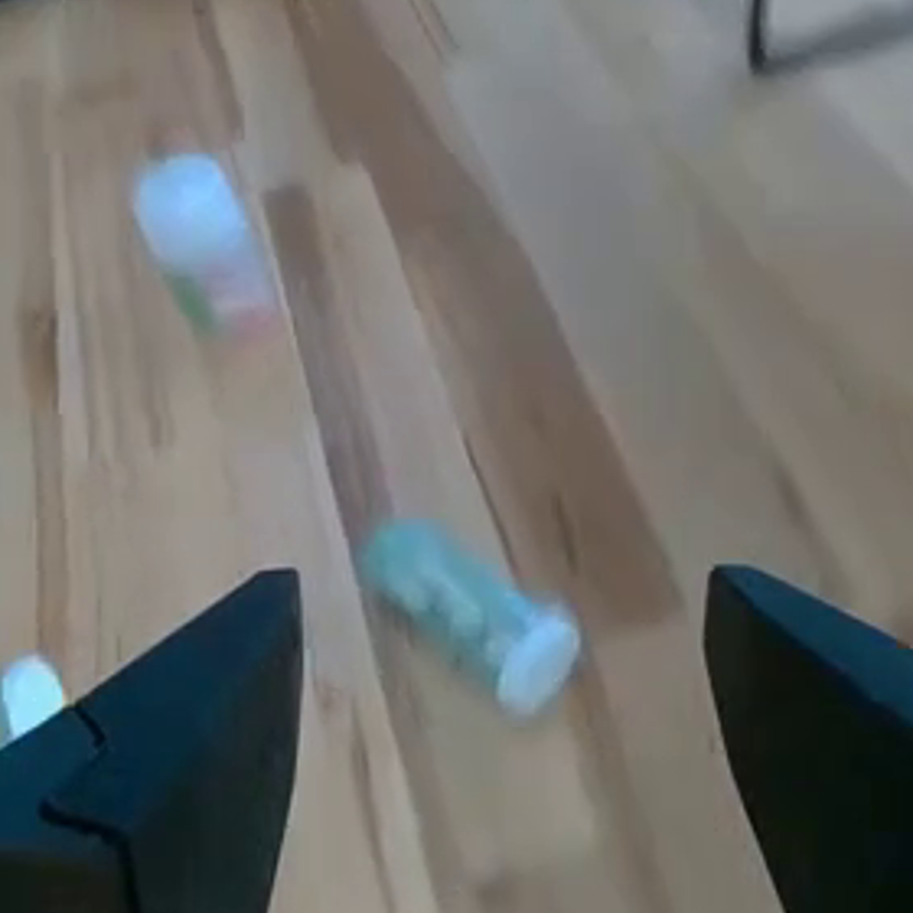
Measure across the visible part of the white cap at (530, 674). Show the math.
Physical size ≈ 2.8 cm
Edge pixels: (503, 706), (573, 624)
Size in pixels = √((573 − 503)² + (706 − 624)²) = 108 px
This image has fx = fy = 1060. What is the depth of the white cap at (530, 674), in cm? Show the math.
Distance = focal length × physical size / size in pixels = 1060 × 2.8 / 108 = 27.5 cm
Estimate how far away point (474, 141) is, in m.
0.422
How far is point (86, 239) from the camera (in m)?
0.427
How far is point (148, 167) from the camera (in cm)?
44.7
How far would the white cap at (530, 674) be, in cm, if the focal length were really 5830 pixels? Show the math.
Distance = focal length × physical size / size in pixels = 5830 × 2.8 / 108 = 151.1 cm
